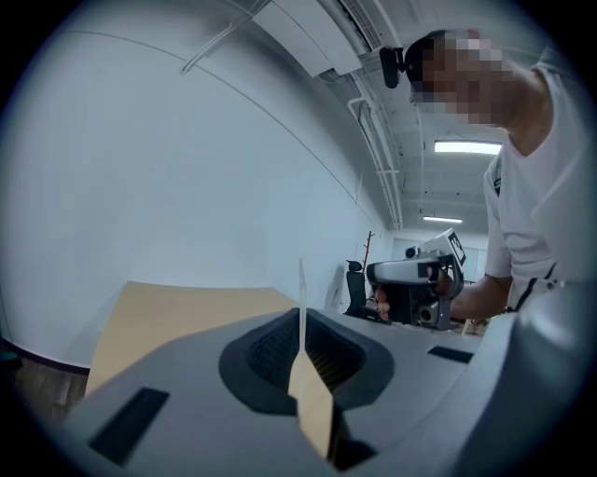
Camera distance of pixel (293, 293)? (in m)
1.34m.

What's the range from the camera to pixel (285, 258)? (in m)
1.22m.

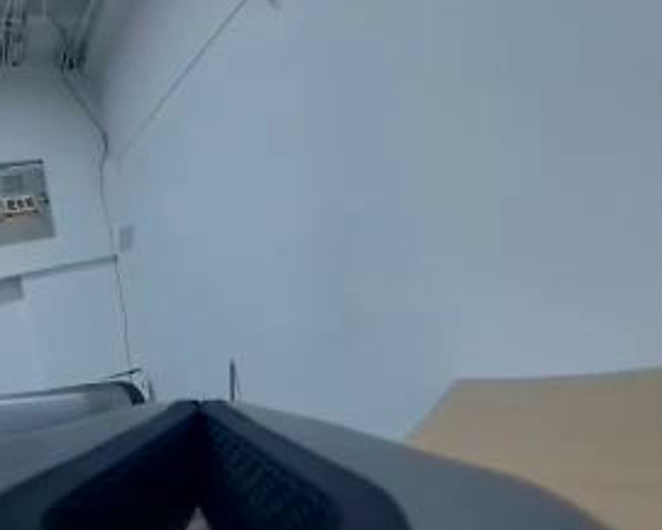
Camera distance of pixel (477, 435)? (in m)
0.73m.

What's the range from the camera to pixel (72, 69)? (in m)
1.96m.

